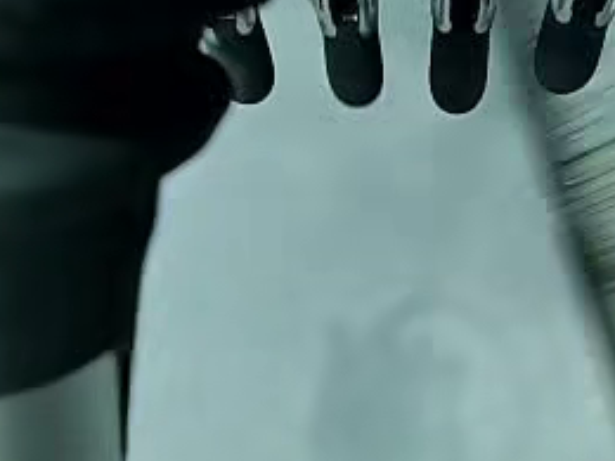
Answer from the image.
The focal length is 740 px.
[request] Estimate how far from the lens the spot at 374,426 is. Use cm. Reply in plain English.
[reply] 38.9 centimetres from the camera.
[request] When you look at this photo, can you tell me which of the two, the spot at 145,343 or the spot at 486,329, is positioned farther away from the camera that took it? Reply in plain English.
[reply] My answer is the spot at 486,329.
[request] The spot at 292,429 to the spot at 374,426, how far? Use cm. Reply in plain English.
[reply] The distance is about 6.0 centimetres.
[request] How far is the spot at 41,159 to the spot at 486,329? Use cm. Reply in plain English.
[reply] It's about 46.9 centimetres.
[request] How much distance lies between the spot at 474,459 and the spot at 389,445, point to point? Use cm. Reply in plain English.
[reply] About 8.1 centimetres apart.
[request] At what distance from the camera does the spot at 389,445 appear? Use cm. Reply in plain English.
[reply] It's 39.3 centimetres away.
